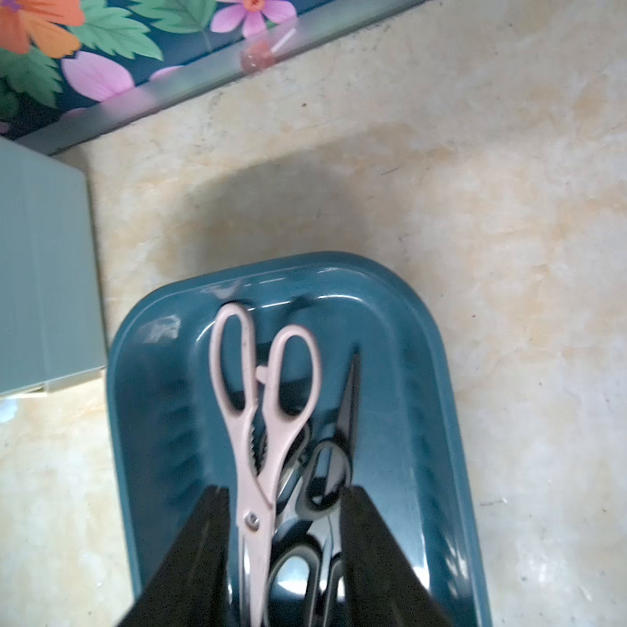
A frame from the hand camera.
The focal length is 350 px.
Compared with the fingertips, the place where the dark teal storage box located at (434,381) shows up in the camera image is higher.
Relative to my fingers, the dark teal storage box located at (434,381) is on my right.
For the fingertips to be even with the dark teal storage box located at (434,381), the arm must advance 0.06 meters.
